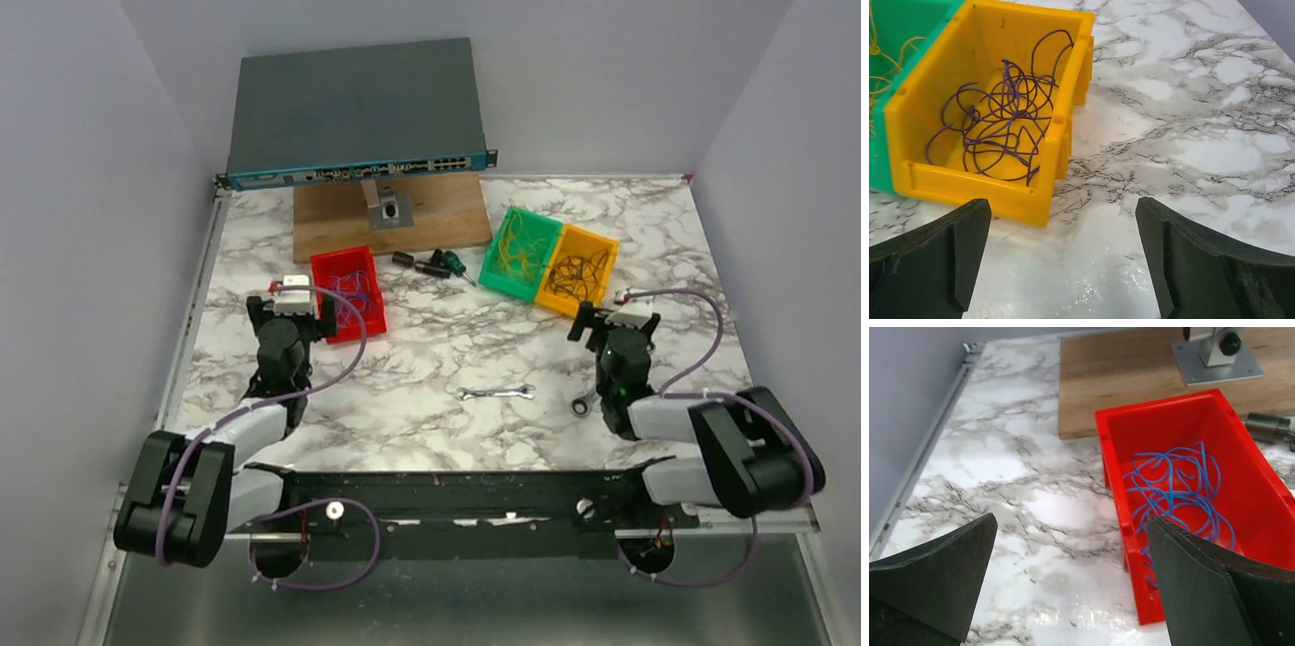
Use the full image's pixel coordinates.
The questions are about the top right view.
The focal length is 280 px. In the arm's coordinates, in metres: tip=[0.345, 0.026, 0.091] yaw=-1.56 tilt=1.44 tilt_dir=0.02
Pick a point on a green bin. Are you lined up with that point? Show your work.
Green bin: pixel (869, 174)
Spot straight below the gripper: (1068, 247)
Offset right in the image: about -0.150 m
Offset up in the image: about 0.045 m
Image right, in the arm's axes = (cos(yaw), sin(yaw)) = (cos(-1.56), sin(-1.56)) = (0.011, -1.000)
Image up, in the arm's axes = (-sin(yaw), cos(yaw)) = (1.000, 0.011)
Move = offset right * image right + offset up * image up = -0.150 * (0.011, -1.000) + 0.045 * (1.000, 0.011) = (0.043, 0.150) m
Target = tip + move = (0.345, 0.026) + (0.043, 0.150) = (0.388, 0.176) m
Distance to move = sqrt(0.043^2 + 0.150^2) = 0.156 m
Lined up (within 0.02 m)? 0.156 >= 0.02, so no
